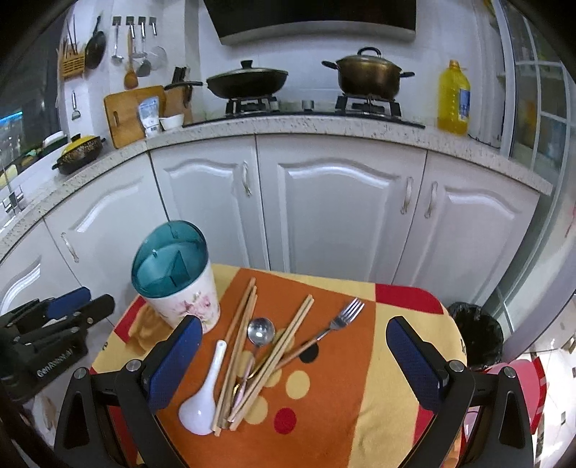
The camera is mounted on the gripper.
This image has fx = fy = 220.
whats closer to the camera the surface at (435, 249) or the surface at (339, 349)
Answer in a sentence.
Pretty sure it's the surface at (339, 349).

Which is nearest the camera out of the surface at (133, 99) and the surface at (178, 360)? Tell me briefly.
Closer: the surface at (178, 360)

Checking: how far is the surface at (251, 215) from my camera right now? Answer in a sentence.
I'd estimate 70.1 cm.

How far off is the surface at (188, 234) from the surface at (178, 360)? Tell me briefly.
roughly 26.2 cm

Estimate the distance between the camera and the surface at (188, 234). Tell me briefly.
30.9 cm from the camera.

